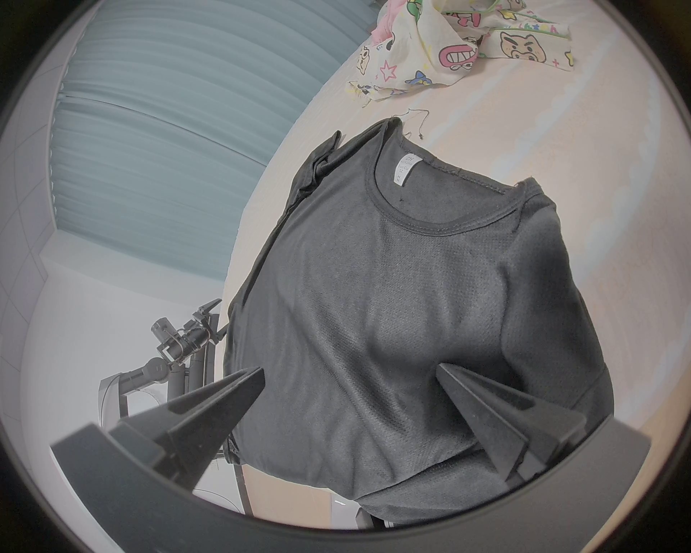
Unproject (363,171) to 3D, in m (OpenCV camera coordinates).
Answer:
(0.021, -0.122, 0.198)

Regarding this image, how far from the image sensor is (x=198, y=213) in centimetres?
145.7

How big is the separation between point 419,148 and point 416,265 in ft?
0.372

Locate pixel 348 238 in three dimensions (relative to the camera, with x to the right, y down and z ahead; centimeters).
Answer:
(0.3, -3.8, 18.3)

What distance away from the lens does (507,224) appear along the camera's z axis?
80 millimetres

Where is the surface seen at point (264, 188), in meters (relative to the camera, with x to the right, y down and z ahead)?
(-0.364, -0.399, 0.754)

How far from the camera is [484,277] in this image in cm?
8.5

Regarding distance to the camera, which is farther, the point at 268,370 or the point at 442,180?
the point at 268,370

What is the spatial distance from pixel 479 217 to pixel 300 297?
0.195 meters

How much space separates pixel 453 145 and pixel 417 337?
152 millimetres

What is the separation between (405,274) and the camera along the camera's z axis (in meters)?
0.125

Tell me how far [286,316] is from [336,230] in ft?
0.416

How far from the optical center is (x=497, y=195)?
0.087m

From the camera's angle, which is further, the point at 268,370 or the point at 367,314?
the point at 268,370

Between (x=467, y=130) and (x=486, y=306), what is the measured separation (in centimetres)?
14.3

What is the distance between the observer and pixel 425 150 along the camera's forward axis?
137mm

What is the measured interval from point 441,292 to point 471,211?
0.178 feet

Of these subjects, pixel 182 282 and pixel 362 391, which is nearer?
pixel 362 391

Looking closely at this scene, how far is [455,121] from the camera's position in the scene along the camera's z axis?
12.2 centimetres

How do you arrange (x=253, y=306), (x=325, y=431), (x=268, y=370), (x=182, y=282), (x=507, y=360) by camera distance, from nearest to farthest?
(x=507, y=360), (x=325, y=431), (x=268, y=370), (x=253, y=306), (x=182, y=282)

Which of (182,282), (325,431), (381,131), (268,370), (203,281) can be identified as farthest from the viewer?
(203,281)

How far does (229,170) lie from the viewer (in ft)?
4.164

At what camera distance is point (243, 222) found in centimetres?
102.6
